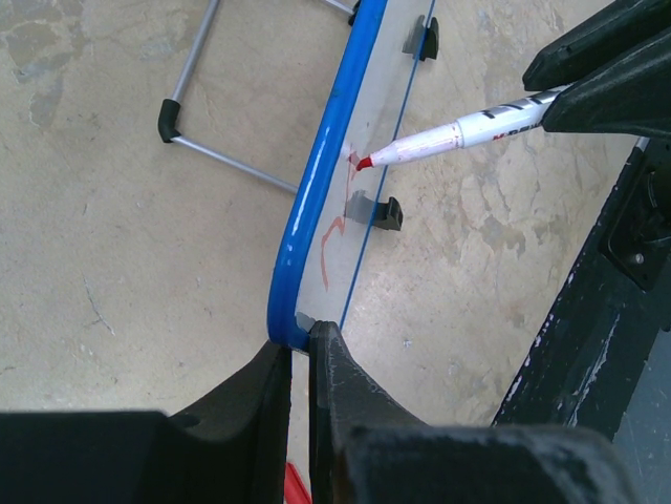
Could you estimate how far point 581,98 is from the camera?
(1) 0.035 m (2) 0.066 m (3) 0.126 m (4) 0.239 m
(3) 0.126 m
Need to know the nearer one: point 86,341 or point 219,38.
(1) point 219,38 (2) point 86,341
(2) point 86,341
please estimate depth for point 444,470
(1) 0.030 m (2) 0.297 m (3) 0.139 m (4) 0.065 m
(1) 0.030 m
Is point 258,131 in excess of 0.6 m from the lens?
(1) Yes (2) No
(2) No
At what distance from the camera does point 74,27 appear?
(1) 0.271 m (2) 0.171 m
(1) 0.271 m
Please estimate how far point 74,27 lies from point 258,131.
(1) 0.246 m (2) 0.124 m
(2) 0.124 m
